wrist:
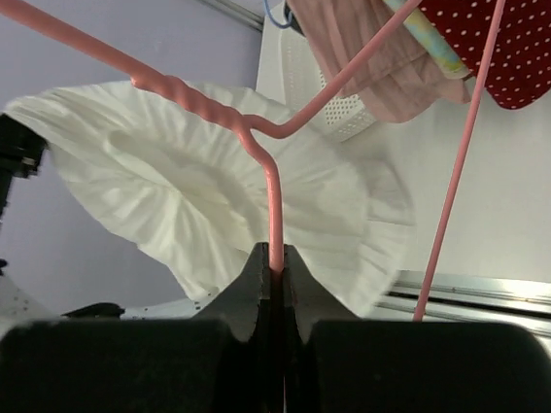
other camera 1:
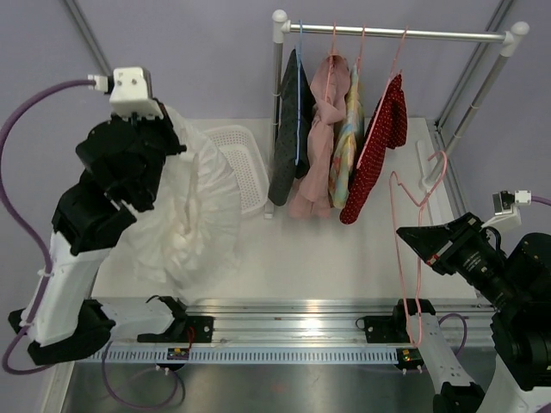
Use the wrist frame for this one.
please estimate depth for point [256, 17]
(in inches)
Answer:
about 43.8 in
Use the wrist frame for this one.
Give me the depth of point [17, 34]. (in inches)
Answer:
about 30.5 in
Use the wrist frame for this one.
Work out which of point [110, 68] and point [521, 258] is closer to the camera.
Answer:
point [521, 258]
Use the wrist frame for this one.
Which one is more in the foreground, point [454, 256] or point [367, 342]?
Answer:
point [367, 342]
